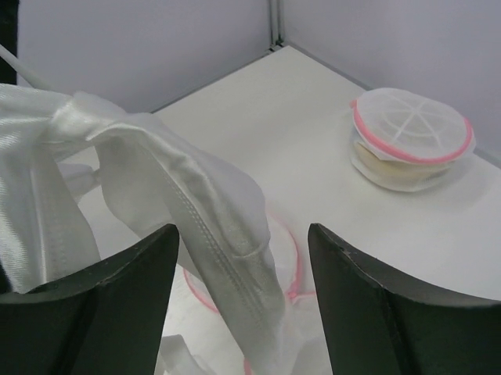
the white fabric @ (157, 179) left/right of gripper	left
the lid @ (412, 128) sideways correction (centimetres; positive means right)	+22
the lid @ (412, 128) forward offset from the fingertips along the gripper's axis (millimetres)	247
